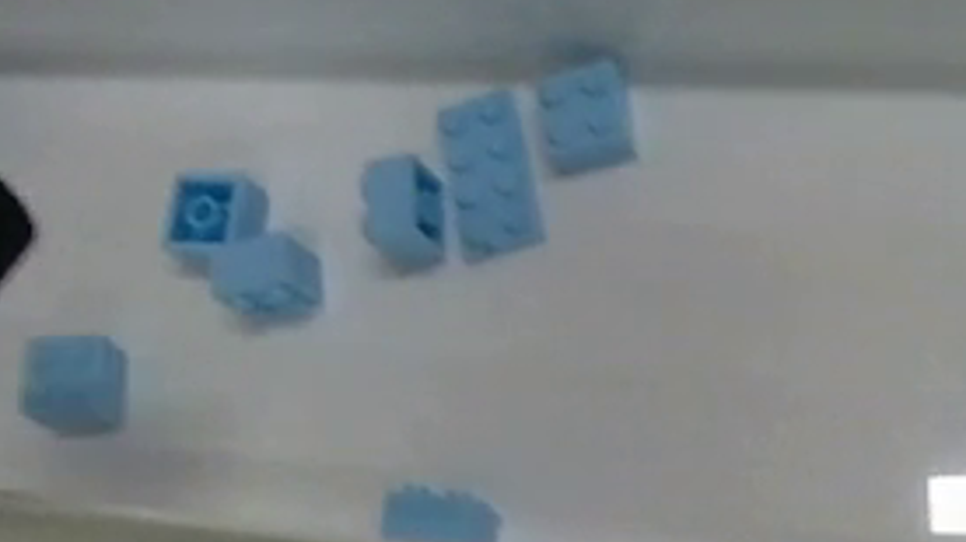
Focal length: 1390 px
**Question:** If the camera were pointing due south, would the small studded plastic brick at (222, 211) be west or east of the pale blue four-stud brick at (586, 99)?
[A] west
[B] east
**Answer:** [B] east

**Question:** Which way would a fan aimed from the small studded plastic brick at (222, 211) at the pale blue four-stud brick at (586, 99) push the air, right or left as seen by the camera?
[A] right
[B] left
**Answer:** [A] right

